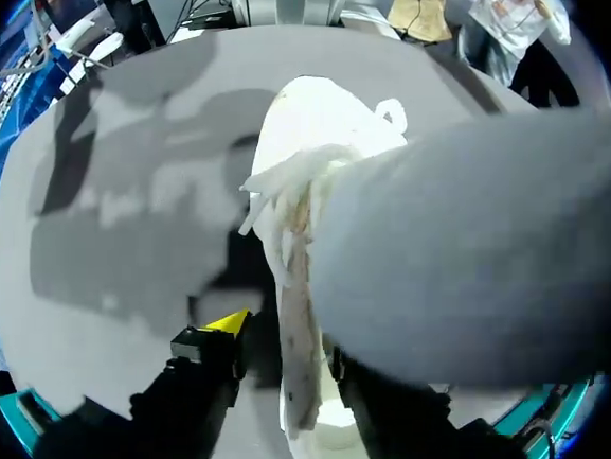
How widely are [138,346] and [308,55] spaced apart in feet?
1.138

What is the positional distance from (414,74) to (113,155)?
1.217ft

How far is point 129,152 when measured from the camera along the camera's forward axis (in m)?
0.166

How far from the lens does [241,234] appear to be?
6.34 inches

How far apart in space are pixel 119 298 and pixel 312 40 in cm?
35.7

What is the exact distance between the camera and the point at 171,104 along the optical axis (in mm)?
179

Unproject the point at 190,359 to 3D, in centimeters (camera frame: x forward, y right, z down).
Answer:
(6.4, -4.2, 4.8)

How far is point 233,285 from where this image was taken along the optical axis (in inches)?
6.12

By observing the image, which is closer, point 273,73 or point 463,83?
point 273,73

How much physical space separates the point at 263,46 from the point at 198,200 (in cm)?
20.8

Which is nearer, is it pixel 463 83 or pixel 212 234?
pixel 212 234

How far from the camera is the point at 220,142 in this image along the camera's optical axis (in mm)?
174

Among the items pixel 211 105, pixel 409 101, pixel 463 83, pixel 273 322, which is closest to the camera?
pixel 273 322

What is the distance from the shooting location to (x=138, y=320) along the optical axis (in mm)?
141

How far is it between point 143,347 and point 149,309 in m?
0.039

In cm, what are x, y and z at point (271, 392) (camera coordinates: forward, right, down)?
(14.2, -2.6, 12.9)

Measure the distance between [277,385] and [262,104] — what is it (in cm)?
24.4

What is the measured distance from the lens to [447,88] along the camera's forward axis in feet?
0.715

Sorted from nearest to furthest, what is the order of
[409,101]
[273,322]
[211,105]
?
[273,322] < [211,105] < [409,101]

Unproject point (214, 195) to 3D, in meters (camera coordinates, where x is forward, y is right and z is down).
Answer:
(0.166, -0.072, -0.027)

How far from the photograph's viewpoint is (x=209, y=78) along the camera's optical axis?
0.188 m

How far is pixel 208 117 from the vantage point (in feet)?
0.584

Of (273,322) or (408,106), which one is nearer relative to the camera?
(273,322)
